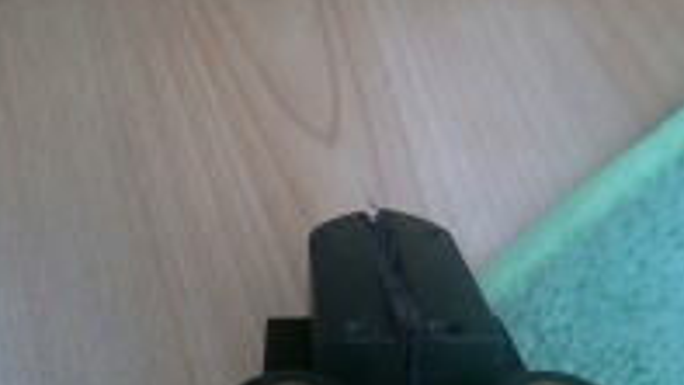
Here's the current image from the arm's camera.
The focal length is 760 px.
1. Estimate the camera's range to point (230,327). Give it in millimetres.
133 mm.
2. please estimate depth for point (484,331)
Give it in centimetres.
The depth is 7.9 cm.
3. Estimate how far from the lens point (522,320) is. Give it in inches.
5.2 in or so.
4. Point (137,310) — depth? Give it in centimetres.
13.5 cm.
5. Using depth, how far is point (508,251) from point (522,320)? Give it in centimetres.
Approximately 1.3 cm.
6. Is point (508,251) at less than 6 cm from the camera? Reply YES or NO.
NO.
